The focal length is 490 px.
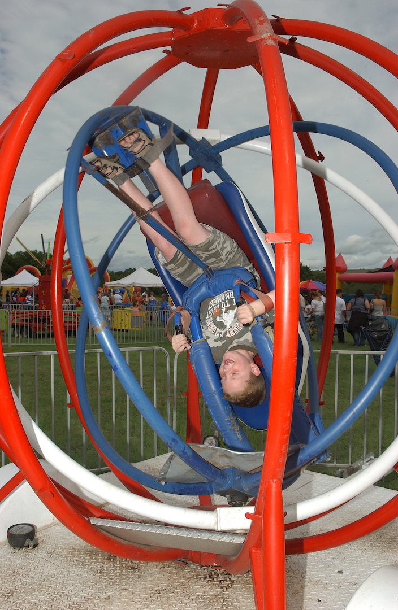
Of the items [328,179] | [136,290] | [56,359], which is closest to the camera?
[328,179]

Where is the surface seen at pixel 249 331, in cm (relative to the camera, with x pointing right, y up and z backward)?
(25, -14, -250)

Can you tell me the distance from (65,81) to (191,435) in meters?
2.12

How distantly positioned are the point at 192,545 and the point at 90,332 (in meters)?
9.57

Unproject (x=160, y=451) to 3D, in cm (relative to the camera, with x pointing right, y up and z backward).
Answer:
(-36, -139, -469)

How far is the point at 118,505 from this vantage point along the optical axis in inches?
67.6

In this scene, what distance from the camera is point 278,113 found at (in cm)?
144

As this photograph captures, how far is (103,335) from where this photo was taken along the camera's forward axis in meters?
1.56

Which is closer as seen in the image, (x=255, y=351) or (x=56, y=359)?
(x=255, y=351)

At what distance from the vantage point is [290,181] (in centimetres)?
138

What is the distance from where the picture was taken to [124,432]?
4953mm

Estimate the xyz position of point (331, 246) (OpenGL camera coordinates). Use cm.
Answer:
(86, 38, -322)

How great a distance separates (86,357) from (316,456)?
296 inches

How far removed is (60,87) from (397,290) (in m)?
15.0

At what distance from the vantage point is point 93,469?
3.67 meters

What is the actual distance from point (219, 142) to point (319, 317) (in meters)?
10.2

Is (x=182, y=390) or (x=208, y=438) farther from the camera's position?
(x=182, y=390)

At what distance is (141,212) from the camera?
6.83 ft

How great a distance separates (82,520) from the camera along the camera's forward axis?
187cm

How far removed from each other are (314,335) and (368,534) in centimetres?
1220

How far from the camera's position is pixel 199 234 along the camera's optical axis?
7.43 feet

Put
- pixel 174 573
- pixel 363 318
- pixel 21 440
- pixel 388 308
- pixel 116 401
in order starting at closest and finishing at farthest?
1. pixel 21 440
2. pixel 174 573
3. pixel 116 401
4. pixel 363 318
5. pixel 388 308
